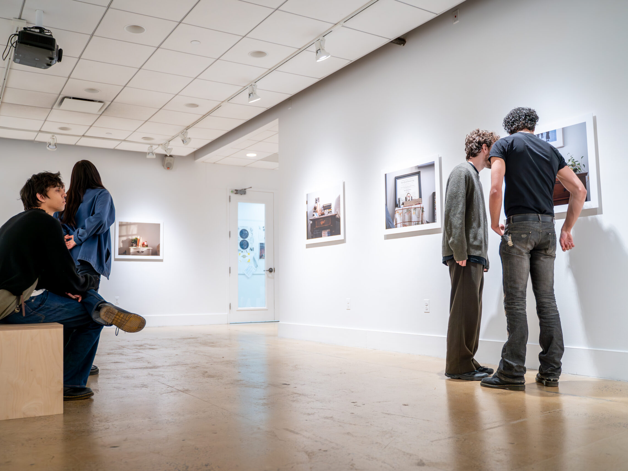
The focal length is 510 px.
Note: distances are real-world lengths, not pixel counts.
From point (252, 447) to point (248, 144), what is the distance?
22.9ft

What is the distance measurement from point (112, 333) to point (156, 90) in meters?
3.71

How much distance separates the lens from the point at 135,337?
22.1 feet

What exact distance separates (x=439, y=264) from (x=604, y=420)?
235 cm

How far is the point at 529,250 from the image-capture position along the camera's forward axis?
308 cm

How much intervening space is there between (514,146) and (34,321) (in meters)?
2.89

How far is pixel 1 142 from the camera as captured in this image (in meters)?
8.21

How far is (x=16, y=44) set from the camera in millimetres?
4335

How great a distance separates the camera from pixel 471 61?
441 centimetres

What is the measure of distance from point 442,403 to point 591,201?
1827 millimetres

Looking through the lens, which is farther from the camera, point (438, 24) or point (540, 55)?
point (438, 24)

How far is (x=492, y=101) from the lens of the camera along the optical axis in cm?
420

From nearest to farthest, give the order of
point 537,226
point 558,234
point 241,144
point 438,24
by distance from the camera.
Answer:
point 537,226, point 558,234, point 438,24, point 241,144

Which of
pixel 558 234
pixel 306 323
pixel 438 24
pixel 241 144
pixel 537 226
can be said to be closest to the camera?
pixel 537 226

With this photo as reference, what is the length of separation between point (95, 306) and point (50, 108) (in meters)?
5.12

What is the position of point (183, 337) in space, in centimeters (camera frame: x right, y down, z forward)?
(-170, 133, 667)

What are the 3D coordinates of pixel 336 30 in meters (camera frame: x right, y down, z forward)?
(0.21, -1.91, 4.81)

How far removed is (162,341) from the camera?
6.09 metres

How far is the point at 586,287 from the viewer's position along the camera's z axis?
11.4 ft

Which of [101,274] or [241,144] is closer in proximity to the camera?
[101,274]

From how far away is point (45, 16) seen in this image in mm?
4418

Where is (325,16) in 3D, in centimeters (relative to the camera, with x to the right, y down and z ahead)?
(10, -193, 453)

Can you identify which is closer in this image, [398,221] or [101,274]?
[101,274]
